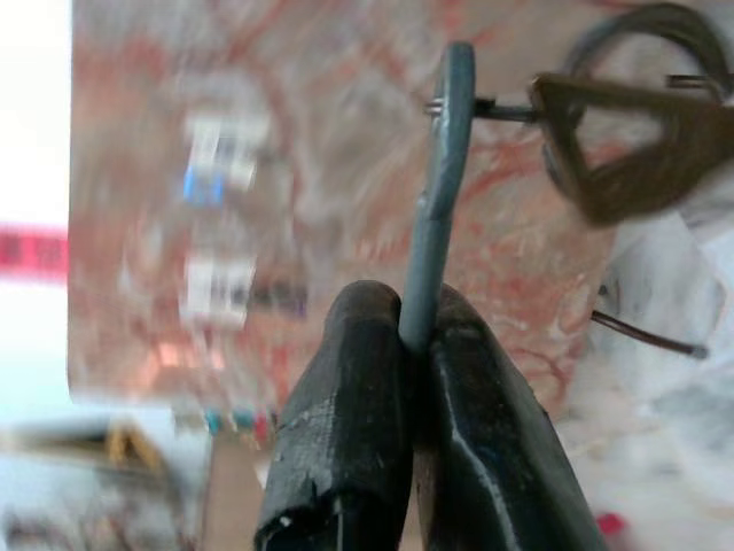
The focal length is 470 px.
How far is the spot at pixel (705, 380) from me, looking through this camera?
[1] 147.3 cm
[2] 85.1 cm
2
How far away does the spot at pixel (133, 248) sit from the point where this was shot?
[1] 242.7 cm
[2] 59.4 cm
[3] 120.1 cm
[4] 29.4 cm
2
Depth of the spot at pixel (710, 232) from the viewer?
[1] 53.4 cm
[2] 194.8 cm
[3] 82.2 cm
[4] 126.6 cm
3
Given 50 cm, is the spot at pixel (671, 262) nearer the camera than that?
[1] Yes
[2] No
2
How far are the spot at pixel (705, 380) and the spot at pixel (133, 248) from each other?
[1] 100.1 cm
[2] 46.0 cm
1
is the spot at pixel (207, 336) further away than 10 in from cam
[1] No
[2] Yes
2
